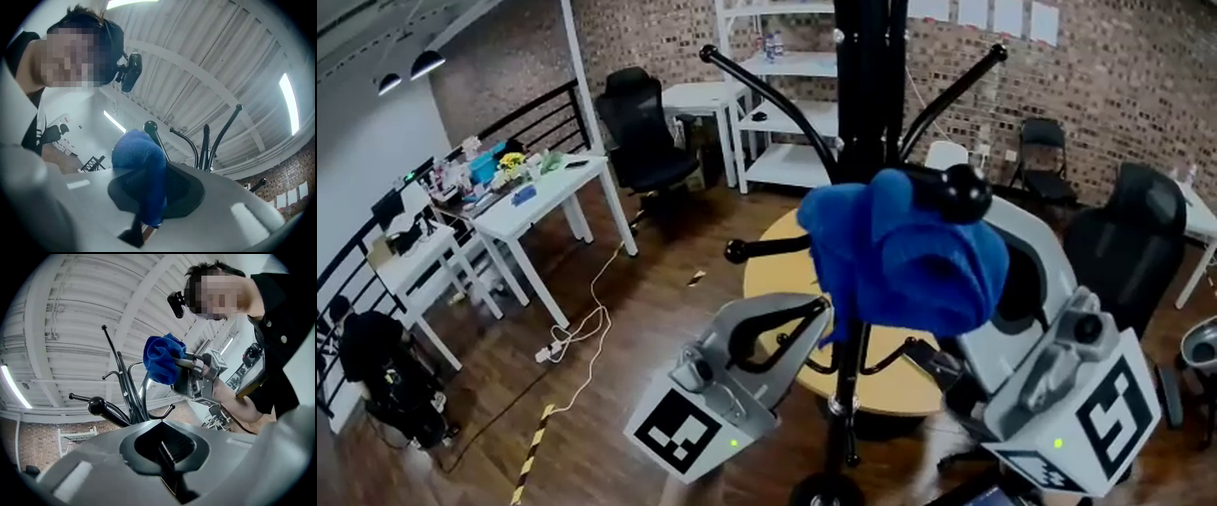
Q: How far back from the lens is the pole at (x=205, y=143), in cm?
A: 24.5 centimeters
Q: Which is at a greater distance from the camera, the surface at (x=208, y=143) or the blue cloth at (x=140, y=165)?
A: the surface at (x=208, y=143)
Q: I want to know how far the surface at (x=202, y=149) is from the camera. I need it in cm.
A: 23.3 centimeters
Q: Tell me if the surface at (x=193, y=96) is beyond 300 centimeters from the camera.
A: no
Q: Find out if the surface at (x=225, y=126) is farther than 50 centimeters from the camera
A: no
